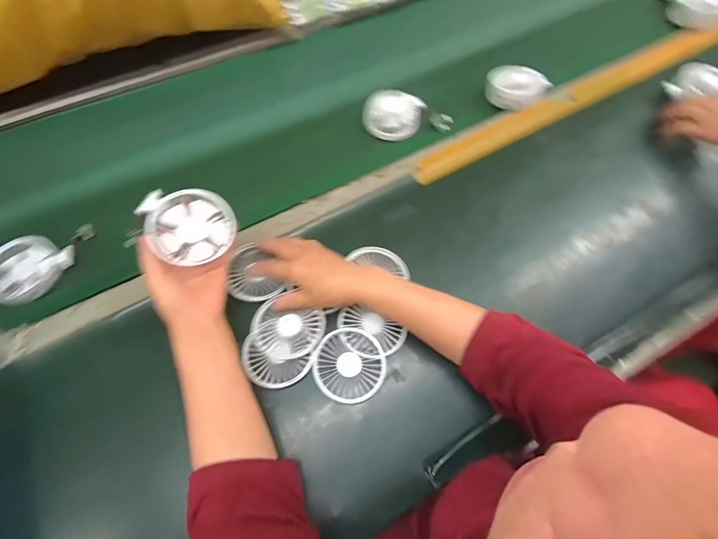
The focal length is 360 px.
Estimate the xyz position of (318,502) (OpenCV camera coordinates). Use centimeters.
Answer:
(-4.6, 26.0, 40.8)

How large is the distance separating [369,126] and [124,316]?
19.09 inches

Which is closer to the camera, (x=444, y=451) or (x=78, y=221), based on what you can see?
(x=444, y=451)

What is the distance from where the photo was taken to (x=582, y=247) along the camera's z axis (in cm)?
54.7

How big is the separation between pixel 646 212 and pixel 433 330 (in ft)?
1.387

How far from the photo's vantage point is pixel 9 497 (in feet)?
1.325

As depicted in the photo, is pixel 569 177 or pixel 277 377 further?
pixel 569 177

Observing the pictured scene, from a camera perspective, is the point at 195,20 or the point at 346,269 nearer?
the point at 346,269

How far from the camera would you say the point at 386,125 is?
603 millimetres

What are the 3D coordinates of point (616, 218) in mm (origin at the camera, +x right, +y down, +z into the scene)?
(399, -80, 569)

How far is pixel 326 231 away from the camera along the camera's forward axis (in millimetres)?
529

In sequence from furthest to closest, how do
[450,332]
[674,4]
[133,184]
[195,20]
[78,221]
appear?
1. [674,4]
2. [195,20]
3. [133,184]
4. [78,221]
5. [450,332]

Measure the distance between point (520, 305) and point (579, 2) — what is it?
869mm

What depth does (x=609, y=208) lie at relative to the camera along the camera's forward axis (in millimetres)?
575

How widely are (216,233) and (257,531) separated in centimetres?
30.3

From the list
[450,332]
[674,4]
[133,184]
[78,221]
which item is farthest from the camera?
[674,4]

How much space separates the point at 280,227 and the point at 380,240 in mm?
151

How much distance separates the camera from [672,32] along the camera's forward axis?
0.817 meters

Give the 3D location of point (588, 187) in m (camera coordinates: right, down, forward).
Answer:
(0.368, -0.133, 0.585)

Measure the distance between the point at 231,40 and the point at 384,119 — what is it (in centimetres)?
41.5

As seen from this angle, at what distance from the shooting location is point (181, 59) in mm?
729

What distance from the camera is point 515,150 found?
59.8 cm

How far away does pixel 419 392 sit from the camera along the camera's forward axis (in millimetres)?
458
